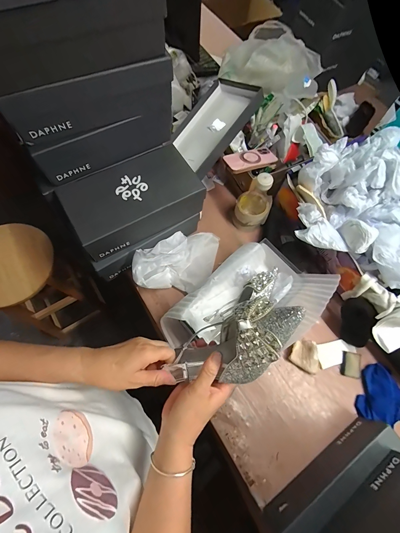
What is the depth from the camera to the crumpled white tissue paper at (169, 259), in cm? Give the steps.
Opposite edges: (132, 261), (215, 261)
Physical size across the line of sight ≈ 21.8 cm
Apparent size = 215 − 132 = 83 px
Focal length ≈ 250 px
Depth = focal length × physical size ÷ apparent size = 250 × 21.8 ÷ 83 = 65.7 cm
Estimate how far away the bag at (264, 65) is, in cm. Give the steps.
Opposite edges: (224, 56), (317, 89)
Physical size across the line of sight ≈ 30.4 cm
Apparent size = √((317 − 224)² + (89 − 56)²) = 99 px
Depth = focal length × physical size ÷ apparent size = 250 × 30.4 ÷ 99 = 76.8 cm
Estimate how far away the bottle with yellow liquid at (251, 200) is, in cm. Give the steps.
Opposite edges: (264, 172), (244, 230)
Physical size across the line of sight ≈ 16.6 cm
Apparent size = √((264 − 244)² + (230 − 172)²) = 61 px
Depth = focal length × physical size ÷ apparent size = 250 × 16.6 ÷ 61 = 68.0 cm
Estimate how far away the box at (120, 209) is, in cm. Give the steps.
Opposite edges: (72, 228), (194, 173)
Physical size across the line of sight ≈ 32.1 cm
Apparent size = √((194 − 72)² + (228 − 173)²) = 134 px
Depth = focal length × physical size ÷ apparent size = 250 × 32.1 ÷ 134 = 59.9 cm
